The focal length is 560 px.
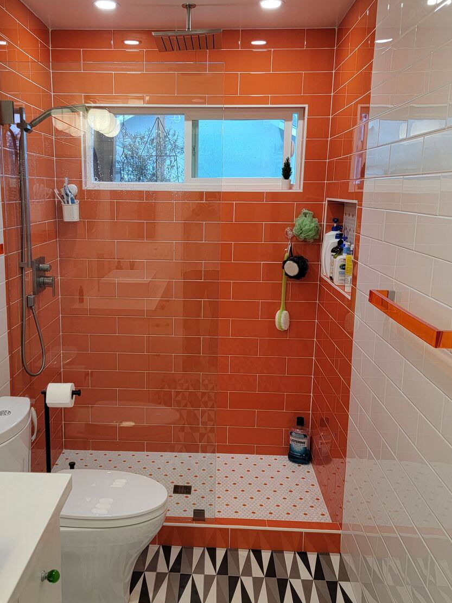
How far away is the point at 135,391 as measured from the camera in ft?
9.10

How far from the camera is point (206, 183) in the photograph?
2.57 metres

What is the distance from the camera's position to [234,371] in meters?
3.53

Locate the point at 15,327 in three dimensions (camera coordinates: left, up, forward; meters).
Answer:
(1.00, -0.13, 2.61)

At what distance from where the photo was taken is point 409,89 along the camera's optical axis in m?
1.88

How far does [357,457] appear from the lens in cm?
243

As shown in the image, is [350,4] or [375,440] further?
[350,4]

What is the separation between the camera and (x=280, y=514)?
285cm

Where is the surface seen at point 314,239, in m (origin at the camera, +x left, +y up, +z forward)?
(-0.52, 0.36, 3.34)

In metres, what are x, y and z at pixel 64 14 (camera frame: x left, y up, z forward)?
(0.83, 1.47, 2.86)

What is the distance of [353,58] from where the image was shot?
107 inches

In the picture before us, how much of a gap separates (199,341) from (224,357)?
2.58ft

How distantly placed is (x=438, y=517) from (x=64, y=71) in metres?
2.29

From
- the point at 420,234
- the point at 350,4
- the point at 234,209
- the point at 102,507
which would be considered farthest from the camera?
the point at 234,209

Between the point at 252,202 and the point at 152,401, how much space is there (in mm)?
1331

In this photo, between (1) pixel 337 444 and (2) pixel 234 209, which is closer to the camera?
(1) pixel 337 444

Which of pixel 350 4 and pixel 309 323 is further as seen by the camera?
pixel 309 323

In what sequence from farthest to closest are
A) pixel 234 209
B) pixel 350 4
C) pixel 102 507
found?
pixel 234 209, pixel 350 4, pixel 102 507

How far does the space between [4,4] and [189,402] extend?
2010mm

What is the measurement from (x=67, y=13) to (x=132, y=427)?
212 centimetres

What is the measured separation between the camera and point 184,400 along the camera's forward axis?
9.10 ft

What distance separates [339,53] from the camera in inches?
121

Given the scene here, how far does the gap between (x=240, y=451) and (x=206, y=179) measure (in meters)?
1.83
